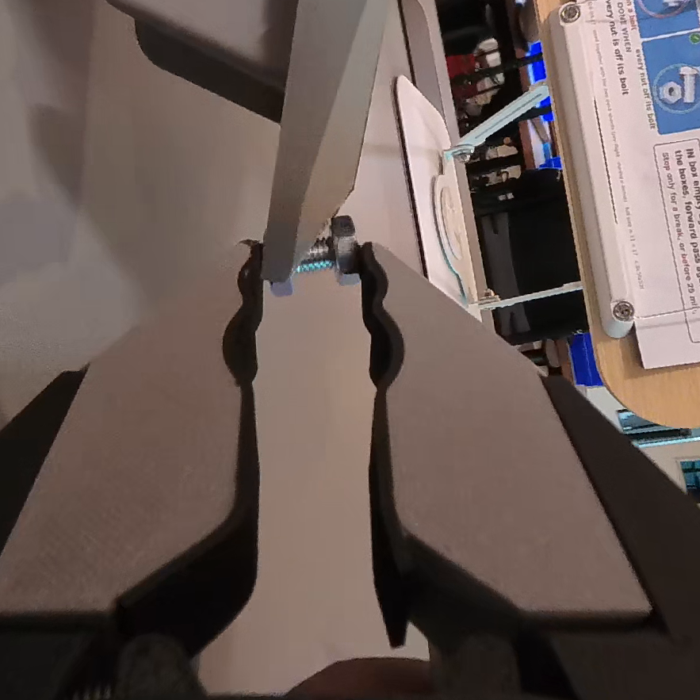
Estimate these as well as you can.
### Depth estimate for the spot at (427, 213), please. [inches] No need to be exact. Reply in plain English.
Roughly 19 in from the viewpoint.

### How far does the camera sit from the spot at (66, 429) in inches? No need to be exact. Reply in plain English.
It's 3 in away.

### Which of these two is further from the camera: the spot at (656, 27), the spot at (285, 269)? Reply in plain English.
That's the spot at (656, 27).

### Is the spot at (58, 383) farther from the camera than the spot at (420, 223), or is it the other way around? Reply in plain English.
The spot at (420, 223), by depth.

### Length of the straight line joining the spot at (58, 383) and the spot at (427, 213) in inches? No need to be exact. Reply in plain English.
About 17 in, straight-line.

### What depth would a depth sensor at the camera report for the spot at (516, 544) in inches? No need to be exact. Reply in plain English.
Roughly 3 in.

